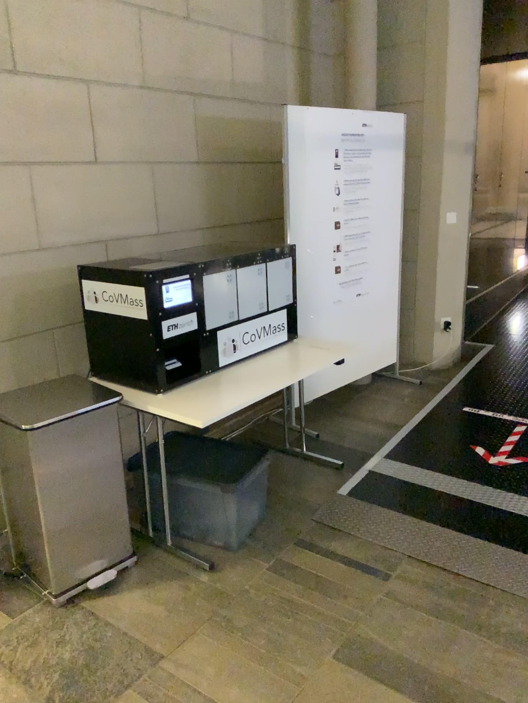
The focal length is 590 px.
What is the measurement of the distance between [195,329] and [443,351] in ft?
9.17

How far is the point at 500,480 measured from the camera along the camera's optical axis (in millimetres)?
2910

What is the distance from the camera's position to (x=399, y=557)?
244 centimetres

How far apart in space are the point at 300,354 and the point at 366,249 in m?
1.40

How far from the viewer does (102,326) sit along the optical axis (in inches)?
99.3

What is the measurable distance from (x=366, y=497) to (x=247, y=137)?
2488 mm

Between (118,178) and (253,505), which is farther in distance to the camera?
(118,178)

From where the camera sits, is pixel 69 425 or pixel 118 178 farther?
pixel 118 178

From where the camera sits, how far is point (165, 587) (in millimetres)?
2326

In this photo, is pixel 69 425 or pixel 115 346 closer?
pixel 69 425

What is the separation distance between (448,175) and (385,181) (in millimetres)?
578

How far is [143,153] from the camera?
3246 millimetres

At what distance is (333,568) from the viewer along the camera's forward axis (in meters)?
2.40

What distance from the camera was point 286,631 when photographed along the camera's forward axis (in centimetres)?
207

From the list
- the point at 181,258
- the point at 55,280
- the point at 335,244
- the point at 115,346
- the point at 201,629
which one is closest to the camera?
the point at 201,629

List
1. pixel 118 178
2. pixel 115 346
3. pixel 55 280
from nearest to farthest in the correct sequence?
pixel 115 346
pixel 55 280
pixel 118 178

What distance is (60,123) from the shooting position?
2.81m

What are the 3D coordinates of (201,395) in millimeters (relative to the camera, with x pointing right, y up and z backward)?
(-254, -212, -2400)

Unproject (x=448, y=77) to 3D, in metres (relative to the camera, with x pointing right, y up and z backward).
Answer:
(1.31, 1.89, -4.13)

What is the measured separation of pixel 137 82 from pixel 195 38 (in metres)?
0.56

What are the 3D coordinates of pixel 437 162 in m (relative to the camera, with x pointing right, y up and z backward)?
(1.28, 1.33, -4.28)

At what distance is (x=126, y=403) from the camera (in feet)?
7.81

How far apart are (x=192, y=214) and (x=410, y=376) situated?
6.93 ft
